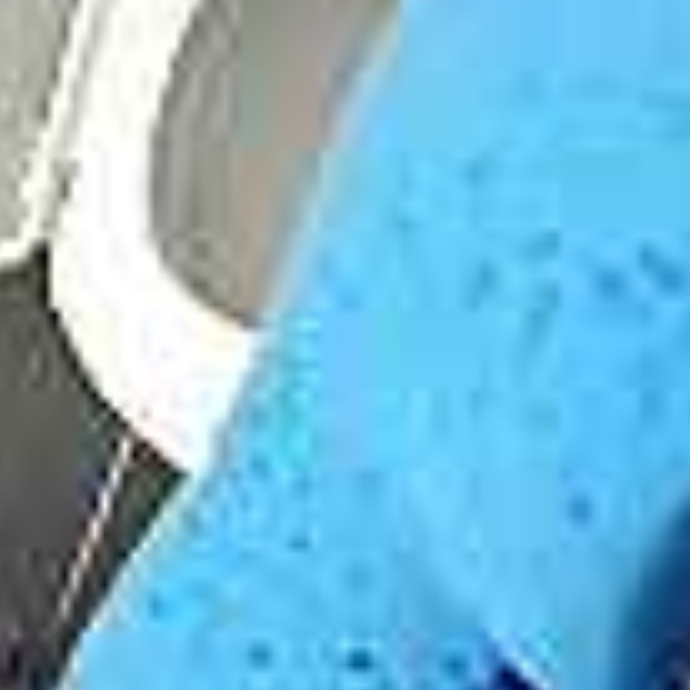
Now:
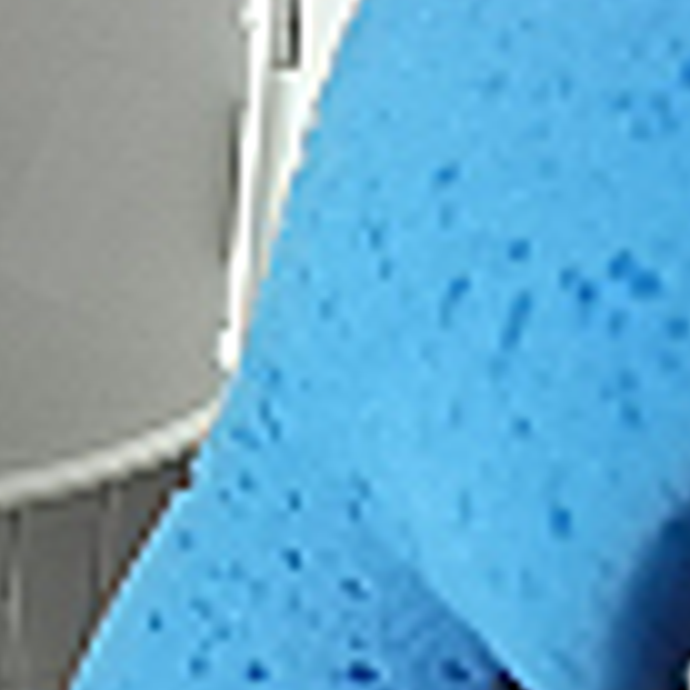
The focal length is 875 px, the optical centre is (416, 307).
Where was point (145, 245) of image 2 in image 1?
out of view
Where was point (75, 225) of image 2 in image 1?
out of view
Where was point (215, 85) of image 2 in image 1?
out of view
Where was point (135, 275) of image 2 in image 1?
out of view
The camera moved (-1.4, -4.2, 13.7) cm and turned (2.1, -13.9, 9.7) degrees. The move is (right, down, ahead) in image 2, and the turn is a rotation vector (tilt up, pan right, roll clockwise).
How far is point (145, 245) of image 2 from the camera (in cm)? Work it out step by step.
Match in image 1: out of view, so can't triangulate
Depth by eye: about 46.9 cm
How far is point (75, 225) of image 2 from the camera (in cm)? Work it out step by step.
Match in image 1: out of view, so can't triangulate
Depth by eye: about 45.8 cm
